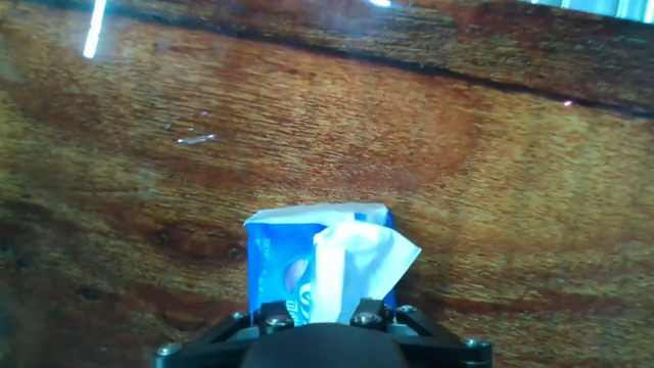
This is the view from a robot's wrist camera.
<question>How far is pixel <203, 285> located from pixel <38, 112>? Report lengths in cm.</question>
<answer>18.1 centimetres</answer>
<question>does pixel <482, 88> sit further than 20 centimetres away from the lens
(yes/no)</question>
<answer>Yes</answer>
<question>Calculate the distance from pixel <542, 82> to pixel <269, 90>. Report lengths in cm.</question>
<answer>19.6 centimetres</answer>
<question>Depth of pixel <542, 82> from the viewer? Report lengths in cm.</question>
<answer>33.0 centimetres</answer>
